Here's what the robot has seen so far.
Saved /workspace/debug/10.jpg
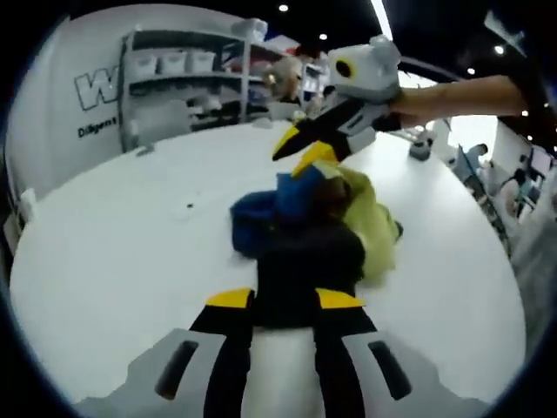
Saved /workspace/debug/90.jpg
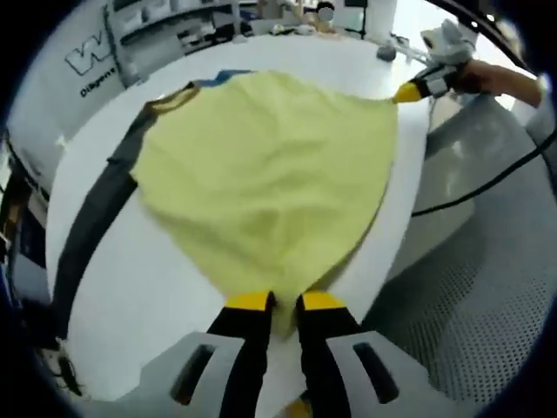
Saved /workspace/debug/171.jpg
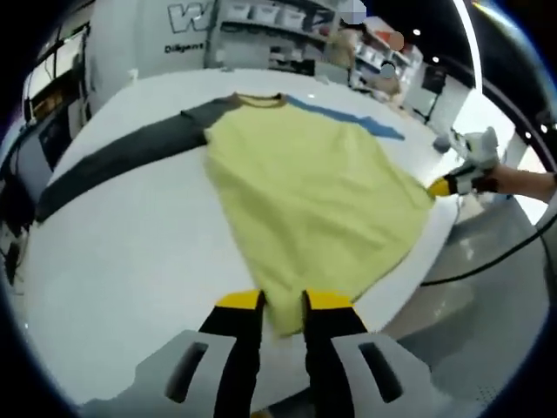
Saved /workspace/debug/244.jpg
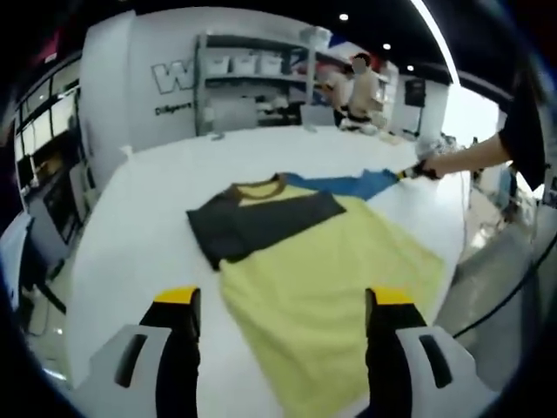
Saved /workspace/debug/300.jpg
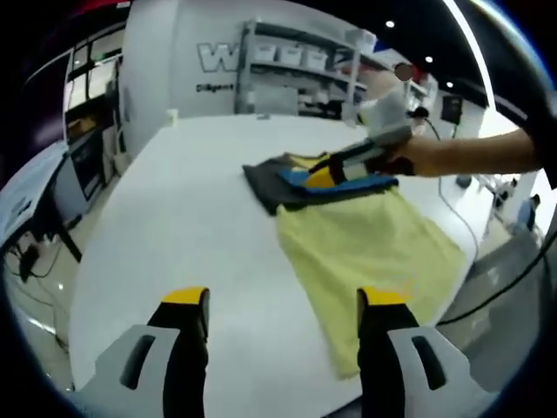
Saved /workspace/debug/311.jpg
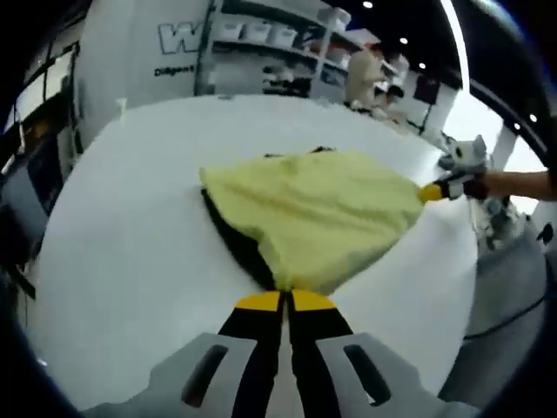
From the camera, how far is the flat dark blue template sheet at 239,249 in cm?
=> 17.9cm
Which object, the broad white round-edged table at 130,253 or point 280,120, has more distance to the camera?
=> point 280,120
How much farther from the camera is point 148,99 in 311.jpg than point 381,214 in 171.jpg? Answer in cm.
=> 129.1cm
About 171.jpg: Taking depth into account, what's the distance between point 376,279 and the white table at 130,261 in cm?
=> 21.9cm
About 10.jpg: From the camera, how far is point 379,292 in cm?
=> 14.7cm
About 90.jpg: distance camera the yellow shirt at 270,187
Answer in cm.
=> 15.6cm
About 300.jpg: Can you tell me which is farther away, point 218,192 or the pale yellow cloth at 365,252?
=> point 218,192
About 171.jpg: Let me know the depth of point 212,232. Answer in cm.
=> 15.1cm
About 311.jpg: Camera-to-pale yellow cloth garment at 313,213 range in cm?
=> 20.8cm
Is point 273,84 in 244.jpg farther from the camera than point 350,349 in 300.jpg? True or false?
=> true
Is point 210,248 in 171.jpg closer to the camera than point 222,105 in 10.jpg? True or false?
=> true
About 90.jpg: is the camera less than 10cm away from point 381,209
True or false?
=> false
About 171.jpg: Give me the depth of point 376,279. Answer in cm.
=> 15.0cm
